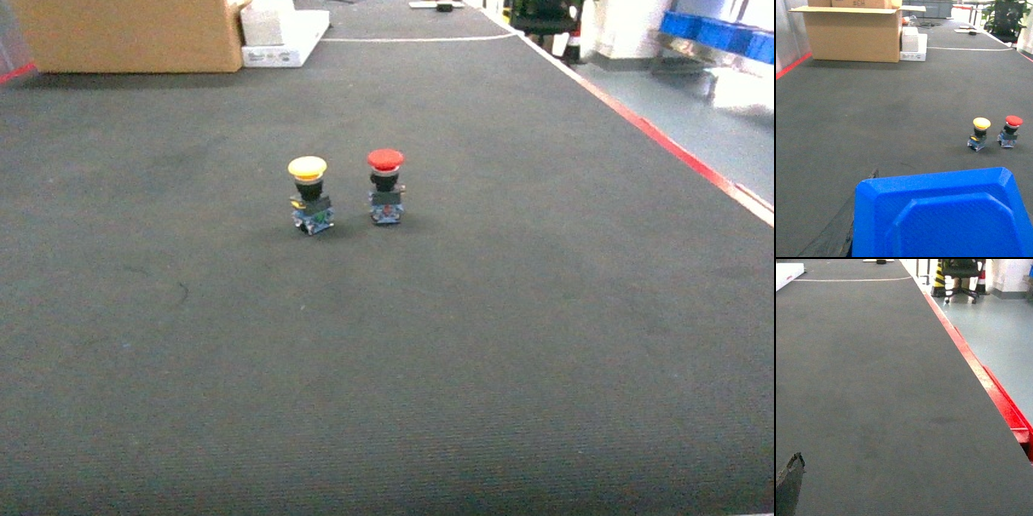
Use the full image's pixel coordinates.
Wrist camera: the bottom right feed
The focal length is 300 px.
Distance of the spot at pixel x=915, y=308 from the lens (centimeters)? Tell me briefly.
From the lens, the spot at pixel x=915, y=308 is about 106.6 cm away.
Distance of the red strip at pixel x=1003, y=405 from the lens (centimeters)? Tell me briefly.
From the lens, the red strip at pixel x=1003, y=405 is about 54.3 cm away.
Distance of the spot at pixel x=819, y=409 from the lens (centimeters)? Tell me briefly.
From the lens, the spot at pixel x=819, y=409 is about 51.2 cm away.
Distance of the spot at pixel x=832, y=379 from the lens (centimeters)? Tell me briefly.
From the lens, the spot at pixel x=832, y=379 is about 60.8 cm away.
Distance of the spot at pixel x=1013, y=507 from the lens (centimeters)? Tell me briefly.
From the lens, the spot at pixel x=1013, y=507 is about 35.8 cm away.
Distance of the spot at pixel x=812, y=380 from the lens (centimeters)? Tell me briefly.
From the lens, the spot at pixel x=812, y=380 is about 59.8 cm away.
